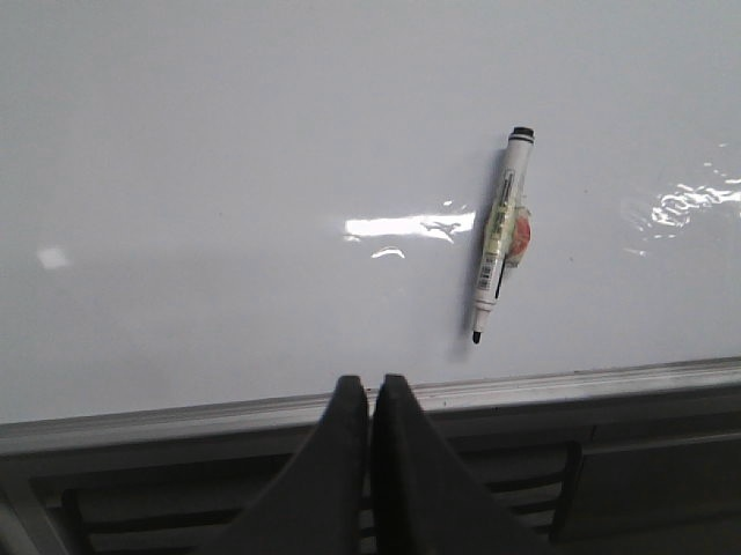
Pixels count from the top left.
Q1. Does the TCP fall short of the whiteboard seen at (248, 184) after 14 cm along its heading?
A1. Yes.

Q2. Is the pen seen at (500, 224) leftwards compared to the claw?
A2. No.

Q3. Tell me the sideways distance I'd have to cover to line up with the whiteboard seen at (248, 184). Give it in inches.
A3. Left by 2.9 in.

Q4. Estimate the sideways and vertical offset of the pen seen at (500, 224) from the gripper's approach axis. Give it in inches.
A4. Right by 3.3 in, then down by 1.3 in.

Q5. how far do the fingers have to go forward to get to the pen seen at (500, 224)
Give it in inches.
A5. 9.2 in.

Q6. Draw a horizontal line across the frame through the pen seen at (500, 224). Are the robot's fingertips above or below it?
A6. Below.

